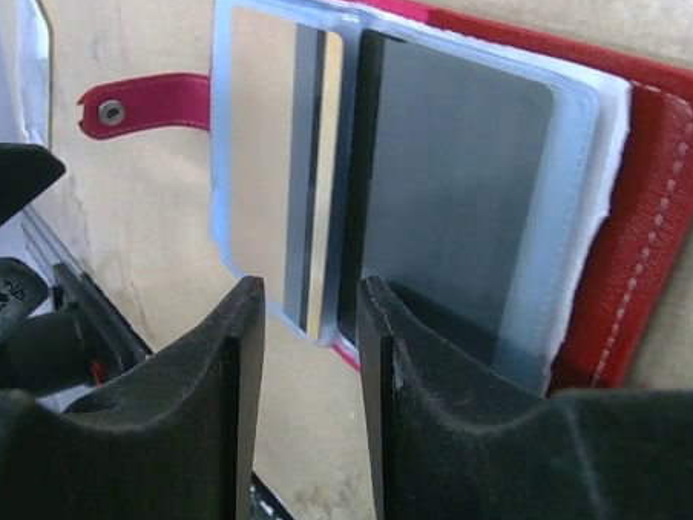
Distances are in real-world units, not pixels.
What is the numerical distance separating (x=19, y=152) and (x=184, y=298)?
124mm

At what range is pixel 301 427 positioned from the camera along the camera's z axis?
22.7cm

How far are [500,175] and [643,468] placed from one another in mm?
83

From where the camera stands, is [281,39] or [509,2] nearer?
[509,2]

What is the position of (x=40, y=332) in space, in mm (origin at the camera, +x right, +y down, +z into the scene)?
(-227, 54, 437)

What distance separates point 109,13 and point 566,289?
0.896 ft

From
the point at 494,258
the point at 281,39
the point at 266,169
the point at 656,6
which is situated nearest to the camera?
the point at 656,6

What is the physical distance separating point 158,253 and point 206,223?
77 mm

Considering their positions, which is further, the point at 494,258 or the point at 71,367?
the point at 71,367

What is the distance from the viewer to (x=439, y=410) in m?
0.070

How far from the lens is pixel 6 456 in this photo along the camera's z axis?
33 millimetres

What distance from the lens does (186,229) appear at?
0.274 meters

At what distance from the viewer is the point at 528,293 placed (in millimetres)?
113

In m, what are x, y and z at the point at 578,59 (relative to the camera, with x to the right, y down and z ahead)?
(0.038, -0.033, 0.099)

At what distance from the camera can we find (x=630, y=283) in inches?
3.99

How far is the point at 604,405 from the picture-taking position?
1.40 inches

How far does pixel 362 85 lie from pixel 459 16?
27 mm

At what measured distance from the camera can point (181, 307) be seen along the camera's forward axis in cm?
30.6

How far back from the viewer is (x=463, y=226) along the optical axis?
0.121 m

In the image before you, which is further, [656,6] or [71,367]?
[71,367]

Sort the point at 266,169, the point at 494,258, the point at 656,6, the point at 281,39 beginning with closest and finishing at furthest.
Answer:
the point at 656,6
the point at 494,258
the point at 281,39
the point at 266,169

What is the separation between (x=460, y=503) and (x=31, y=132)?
54.7cm

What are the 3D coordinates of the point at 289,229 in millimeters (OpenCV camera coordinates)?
(-16, -9, 171)
